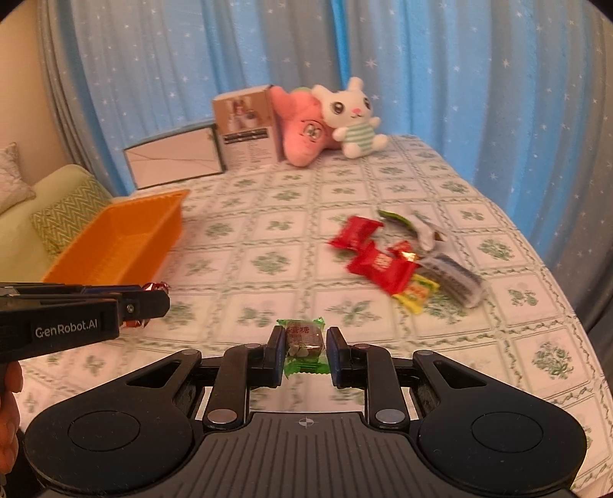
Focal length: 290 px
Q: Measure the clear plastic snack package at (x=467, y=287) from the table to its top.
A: Around 22 millimeters.
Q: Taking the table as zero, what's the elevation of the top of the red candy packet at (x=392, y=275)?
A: Around 28 millimeters.
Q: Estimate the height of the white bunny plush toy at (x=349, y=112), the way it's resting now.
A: Around 152 millimeters.
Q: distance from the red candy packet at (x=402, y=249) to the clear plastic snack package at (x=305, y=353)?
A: Around 236 millimeters.
